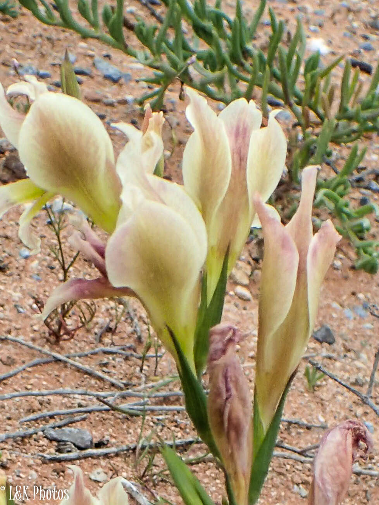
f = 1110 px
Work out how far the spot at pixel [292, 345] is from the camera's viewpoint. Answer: 0.237 meters
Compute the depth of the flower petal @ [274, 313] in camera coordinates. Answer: 0.233 meters
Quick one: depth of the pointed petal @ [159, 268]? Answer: 0.223 meters
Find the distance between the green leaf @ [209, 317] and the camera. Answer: 0.242 meters
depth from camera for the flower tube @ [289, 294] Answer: 0.229 meters
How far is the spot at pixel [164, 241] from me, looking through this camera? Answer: 0.218 meters
